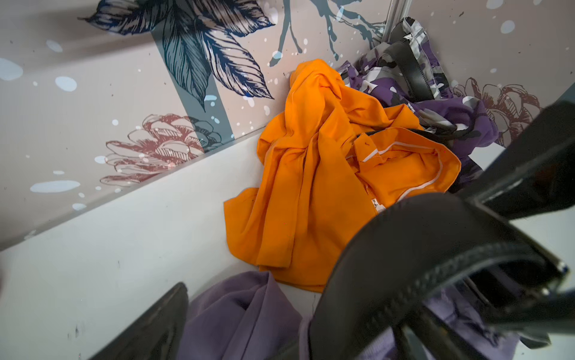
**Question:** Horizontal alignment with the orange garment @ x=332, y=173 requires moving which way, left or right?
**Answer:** right

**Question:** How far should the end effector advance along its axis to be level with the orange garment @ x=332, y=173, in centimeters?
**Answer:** Roughly 25.9 centimeters ahead of the tips.

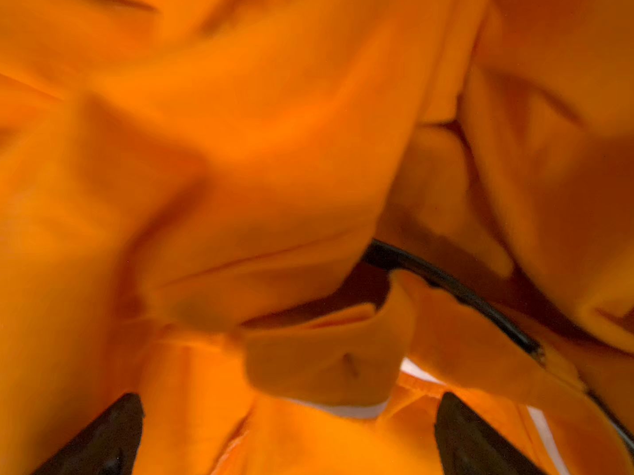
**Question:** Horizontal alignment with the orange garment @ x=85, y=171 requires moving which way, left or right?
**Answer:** left

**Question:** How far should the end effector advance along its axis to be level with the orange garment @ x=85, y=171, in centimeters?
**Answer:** Roughly 0.9 centimeters ahead of the tips.

